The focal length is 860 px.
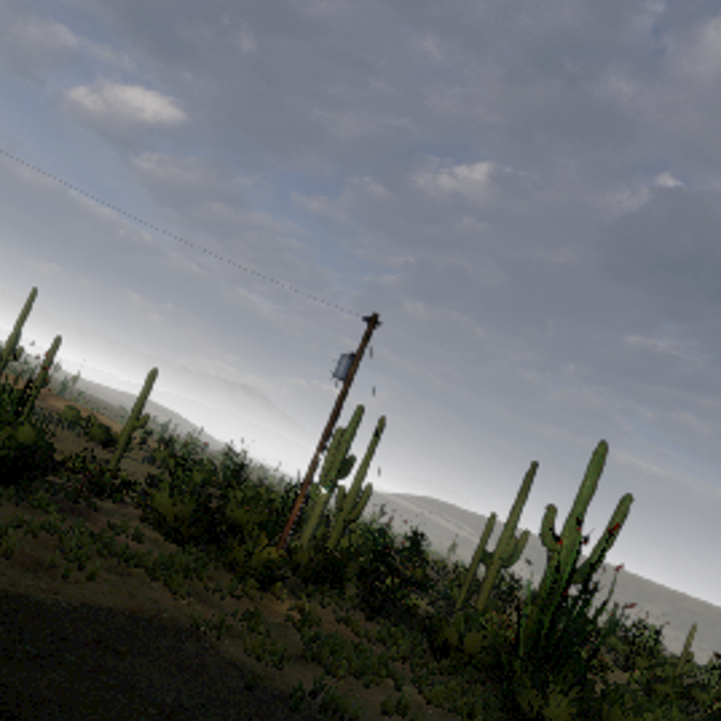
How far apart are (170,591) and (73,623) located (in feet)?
17.8

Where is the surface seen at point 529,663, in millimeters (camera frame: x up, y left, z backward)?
(-7696, -4120, -22480)

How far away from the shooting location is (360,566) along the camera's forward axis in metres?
28.7

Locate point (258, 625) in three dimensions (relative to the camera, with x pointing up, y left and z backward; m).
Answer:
(-5.46, 2.17, -17.48)

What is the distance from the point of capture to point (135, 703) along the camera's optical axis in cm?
961

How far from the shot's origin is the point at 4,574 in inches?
508

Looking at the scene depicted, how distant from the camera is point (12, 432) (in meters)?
19.0

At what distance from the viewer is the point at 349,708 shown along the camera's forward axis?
13.7 m

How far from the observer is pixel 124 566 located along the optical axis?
58.5ft

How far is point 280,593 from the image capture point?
2327cm

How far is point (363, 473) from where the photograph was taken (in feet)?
120

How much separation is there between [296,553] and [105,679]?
1720 centimetres

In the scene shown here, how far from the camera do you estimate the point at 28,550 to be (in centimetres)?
1518

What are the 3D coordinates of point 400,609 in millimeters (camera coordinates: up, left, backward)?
(-8201, -1151, -28528)
